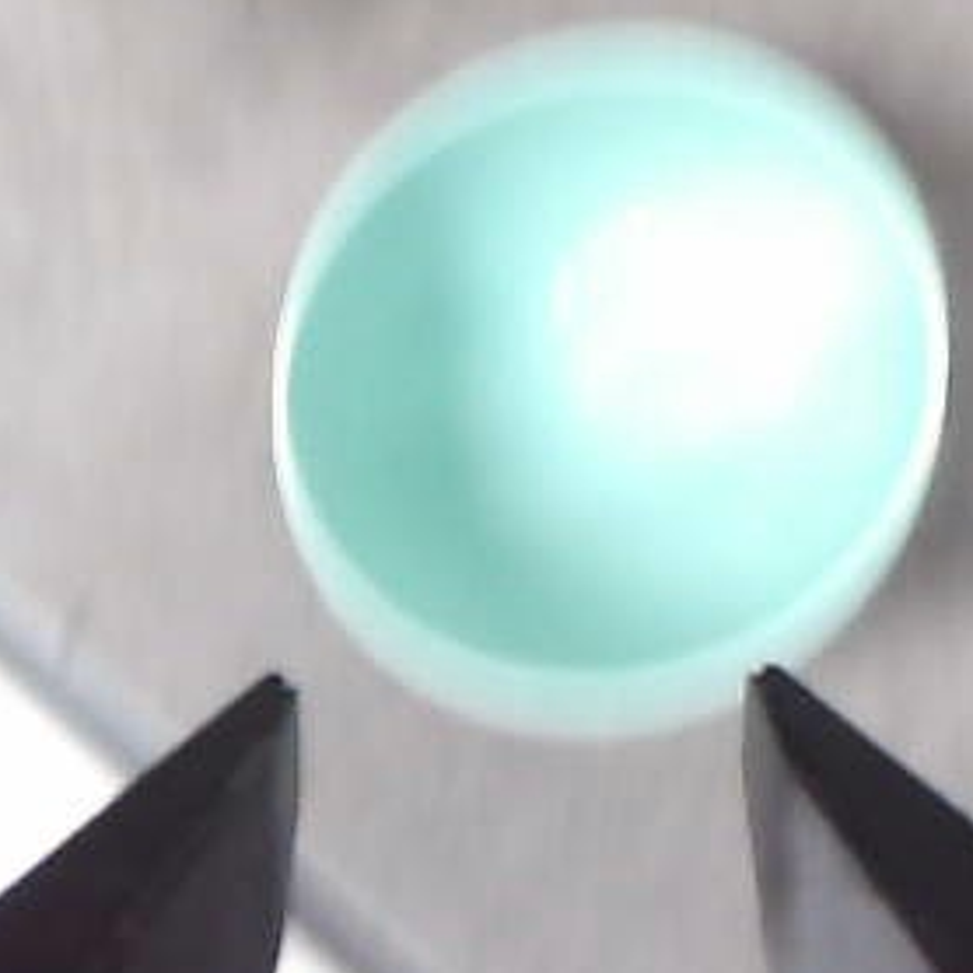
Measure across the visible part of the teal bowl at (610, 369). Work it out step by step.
Physical size ≈ 12.4 cm
Edge pixels: (274, 383), (946, 383)
Size in pixels = 946 - 274 = 672 px
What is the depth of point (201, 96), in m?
0.380
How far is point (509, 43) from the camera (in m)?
0.356
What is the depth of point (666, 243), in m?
0.330
